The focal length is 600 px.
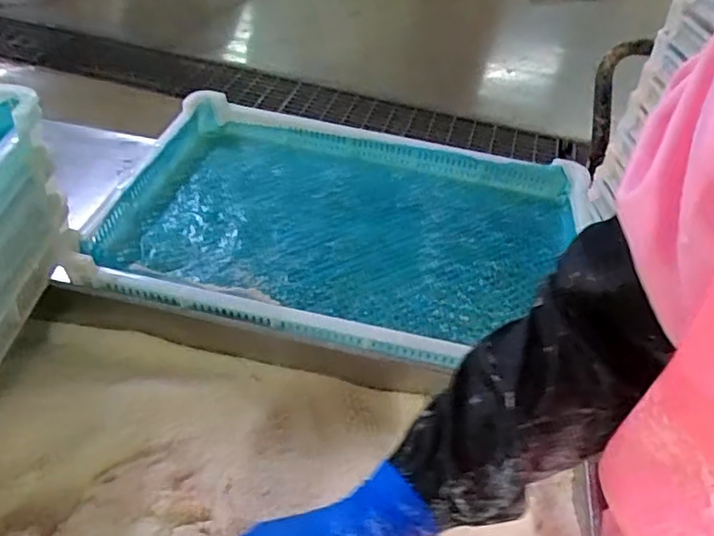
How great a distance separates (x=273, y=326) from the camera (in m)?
0.616

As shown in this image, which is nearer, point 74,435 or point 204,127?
point 74,435

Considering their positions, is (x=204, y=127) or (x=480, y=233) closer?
(x=480, y=233)

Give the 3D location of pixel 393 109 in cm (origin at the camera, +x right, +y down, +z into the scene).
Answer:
(17.1, -73.5, 278.3)

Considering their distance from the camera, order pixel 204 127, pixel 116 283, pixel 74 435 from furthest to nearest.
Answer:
pixel 204 127 > pixel 116 283 > pixel 74 435

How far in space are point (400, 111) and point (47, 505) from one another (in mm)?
2515

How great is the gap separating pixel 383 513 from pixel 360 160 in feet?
1.903

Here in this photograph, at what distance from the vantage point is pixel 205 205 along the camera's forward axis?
763mm

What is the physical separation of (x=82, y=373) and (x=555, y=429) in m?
0.476

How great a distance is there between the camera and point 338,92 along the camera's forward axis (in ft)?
9.295

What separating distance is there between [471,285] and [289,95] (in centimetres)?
235.6

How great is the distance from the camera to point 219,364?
0.629 metres

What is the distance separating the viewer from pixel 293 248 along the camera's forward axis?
721 mm

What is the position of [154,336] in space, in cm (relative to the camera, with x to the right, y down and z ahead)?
(-21.9, 7.4, 64.7)

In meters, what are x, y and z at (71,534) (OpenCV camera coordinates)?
(-0.233, 0.217, 0.488)

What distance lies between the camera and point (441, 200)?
819 mm

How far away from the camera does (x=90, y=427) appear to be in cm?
56.7

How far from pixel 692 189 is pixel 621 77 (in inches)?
45.15

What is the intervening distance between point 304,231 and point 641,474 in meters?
0.499

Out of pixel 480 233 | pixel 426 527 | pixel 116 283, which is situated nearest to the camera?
pixel 426 527

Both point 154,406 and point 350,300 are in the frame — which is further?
point 350,300

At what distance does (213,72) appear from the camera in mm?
2763

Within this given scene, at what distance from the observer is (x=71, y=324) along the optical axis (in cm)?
65.9
